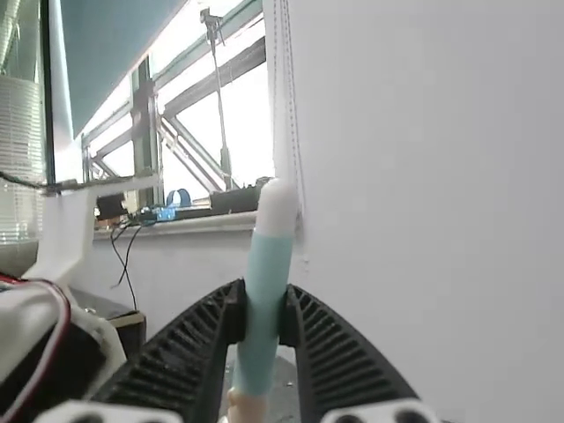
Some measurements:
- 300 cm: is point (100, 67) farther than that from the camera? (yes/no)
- no
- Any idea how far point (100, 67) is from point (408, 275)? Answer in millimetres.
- 1350 mm
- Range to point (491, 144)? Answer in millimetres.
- 391 mm
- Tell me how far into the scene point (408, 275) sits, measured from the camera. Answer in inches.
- 18.3 in
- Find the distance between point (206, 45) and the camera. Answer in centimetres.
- 102.7 cm
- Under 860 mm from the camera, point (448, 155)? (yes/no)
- yes
